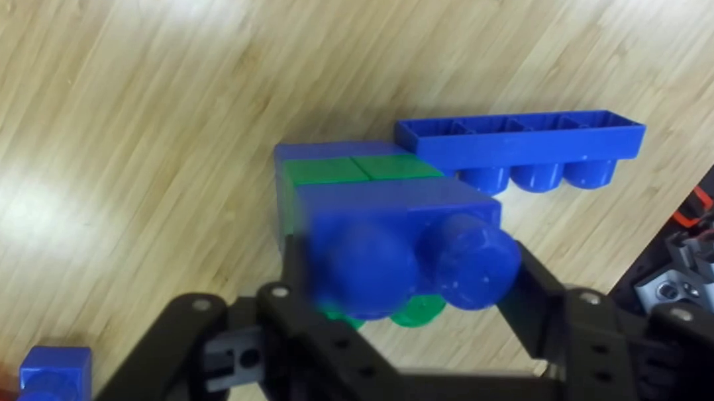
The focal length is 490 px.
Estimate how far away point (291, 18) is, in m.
0.24
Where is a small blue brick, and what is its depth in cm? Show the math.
Position in the image: (406, 237)
Opposite edges: (308, 254), (512, 240)
Span in the image = √((512 − 308)² + (254 − 240)²) = 204 px
True span ≈ 6.1 cm
Distance = focal length × true span ÷ span in the image = 490 × 6.1 ÷ 204 = 14.7 cm
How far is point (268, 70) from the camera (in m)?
0.25
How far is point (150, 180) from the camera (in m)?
0.25
